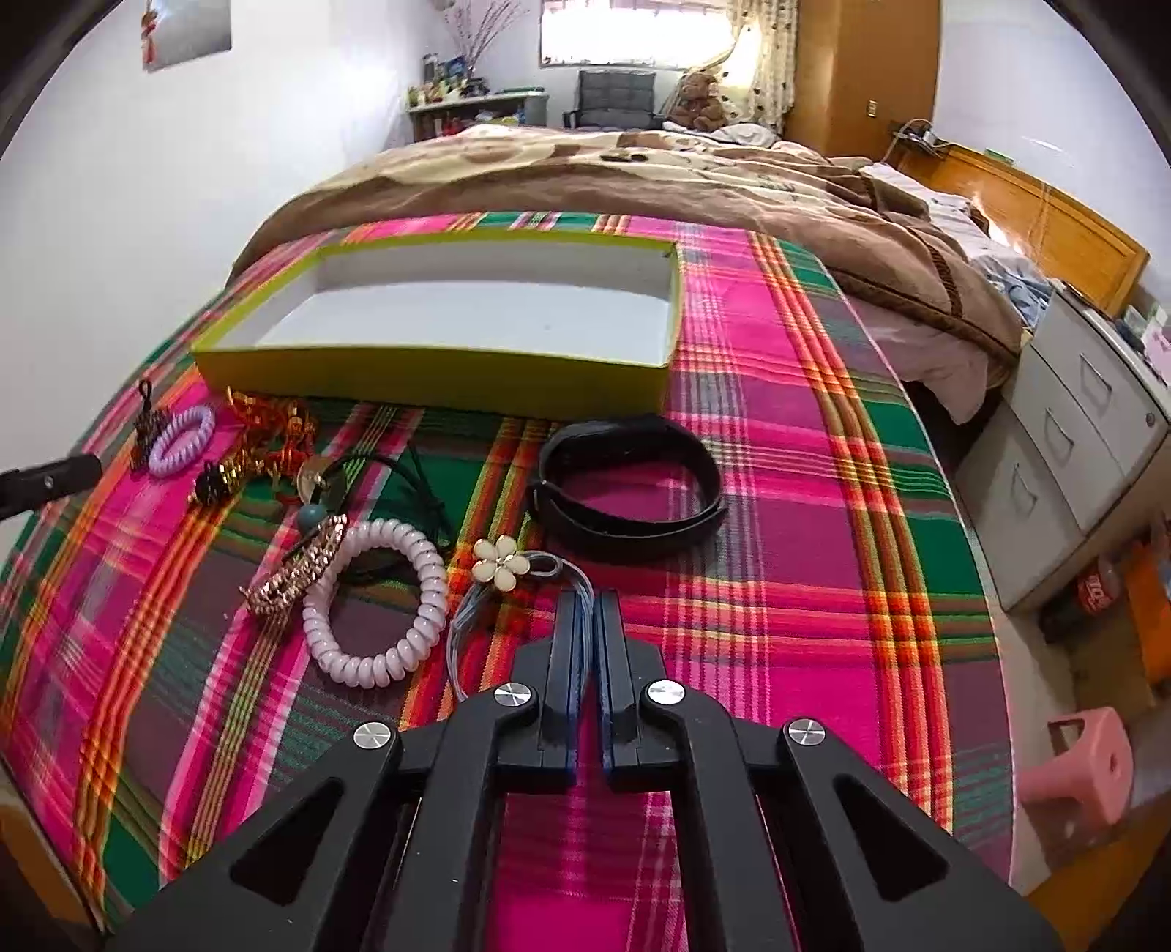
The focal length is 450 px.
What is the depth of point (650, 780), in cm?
6.3
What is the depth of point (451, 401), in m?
0.18
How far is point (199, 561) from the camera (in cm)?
13.6
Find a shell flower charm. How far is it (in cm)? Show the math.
Location: (498, 567)
Opposite edges: (474, 563), (529, 563)
Apparent size = 529 − 474 = 55 px
Physical size ≈ 1.7 cm
Distance from the camera = focal length × physical size / apparent size = 450 × 1.7 / 55 = 13.9 cm
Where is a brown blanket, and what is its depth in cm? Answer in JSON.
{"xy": [872, 233], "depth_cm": 65.8}
